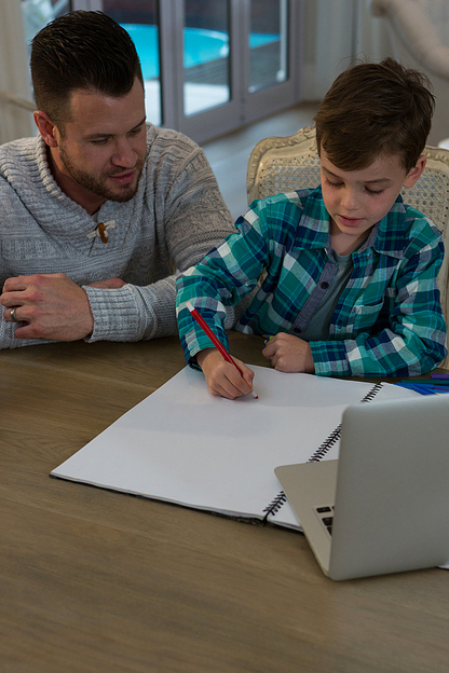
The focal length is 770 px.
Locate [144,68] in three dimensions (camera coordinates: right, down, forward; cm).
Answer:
(-45, -152, 440)

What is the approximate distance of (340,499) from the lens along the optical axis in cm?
59

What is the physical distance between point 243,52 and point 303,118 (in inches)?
24.3

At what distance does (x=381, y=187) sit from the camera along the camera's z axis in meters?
1.03

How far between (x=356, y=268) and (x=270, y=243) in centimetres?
13

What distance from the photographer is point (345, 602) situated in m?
0.61

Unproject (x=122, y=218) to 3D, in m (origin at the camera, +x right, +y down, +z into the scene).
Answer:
(-0.18, -0.20, 1.34)

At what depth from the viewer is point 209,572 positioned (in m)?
0.65

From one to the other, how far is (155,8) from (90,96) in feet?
11.6

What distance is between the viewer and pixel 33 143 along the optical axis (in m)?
1.30

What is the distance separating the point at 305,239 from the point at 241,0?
4.43 meters

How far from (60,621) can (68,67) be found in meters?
0.86

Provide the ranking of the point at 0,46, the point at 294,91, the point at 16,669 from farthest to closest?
the point at 294,91 > the point at 0,46 > the point at 16,669

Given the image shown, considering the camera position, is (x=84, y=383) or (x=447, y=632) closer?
(x=447, y=632)

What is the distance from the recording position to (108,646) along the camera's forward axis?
573mm

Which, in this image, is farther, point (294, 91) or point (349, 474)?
point (294, 91)

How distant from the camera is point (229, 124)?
5186 millimetres

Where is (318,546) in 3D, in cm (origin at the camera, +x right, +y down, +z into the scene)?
(8, 18, 67)

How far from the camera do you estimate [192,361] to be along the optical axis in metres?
1.01

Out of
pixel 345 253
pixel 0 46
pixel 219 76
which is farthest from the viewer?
pixel 219 76

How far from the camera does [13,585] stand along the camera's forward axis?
2.10ft

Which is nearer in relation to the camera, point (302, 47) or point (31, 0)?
point (31, 0)

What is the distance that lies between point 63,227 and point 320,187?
42cm
